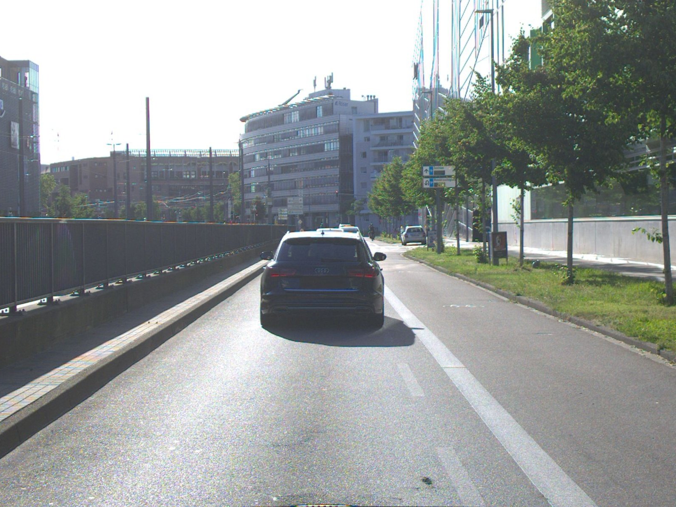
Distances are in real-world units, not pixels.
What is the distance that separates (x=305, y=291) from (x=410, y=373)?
5.82 m

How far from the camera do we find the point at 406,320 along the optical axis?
901 inches

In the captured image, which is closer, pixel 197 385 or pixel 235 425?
pixel 235 425

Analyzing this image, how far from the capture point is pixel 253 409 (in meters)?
12.0

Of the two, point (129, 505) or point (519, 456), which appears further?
point (519, 456)

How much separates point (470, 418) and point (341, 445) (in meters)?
1.87

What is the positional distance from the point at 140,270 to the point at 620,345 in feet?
29.0

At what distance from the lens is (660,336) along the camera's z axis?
1804 cm

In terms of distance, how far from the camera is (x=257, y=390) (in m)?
13.3

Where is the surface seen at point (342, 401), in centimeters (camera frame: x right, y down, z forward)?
(4, 127, 1257)

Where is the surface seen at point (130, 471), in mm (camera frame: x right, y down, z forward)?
(-1291, 1345, 9018)

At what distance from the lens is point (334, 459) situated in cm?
949

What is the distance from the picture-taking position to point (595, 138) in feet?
106

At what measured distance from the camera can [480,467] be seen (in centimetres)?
917

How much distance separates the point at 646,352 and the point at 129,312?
26.0 feet

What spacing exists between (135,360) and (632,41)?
432 inches

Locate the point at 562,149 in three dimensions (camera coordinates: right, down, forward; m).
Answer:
(5.31, -2.45, 34.24)

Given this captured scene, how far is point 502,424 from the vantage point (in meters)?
11.1

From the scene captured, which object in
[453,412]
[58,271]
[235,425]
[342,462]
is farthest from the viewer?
[58,271]

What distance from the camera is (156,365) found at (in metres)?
15.5

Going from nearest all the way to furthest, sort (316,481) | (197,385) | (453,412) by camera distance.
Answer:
(316,481) → (453,412) → (197,385)

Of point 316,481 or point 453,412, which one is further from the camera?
point 453,412

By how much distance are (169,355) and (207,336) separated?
2.68 meters
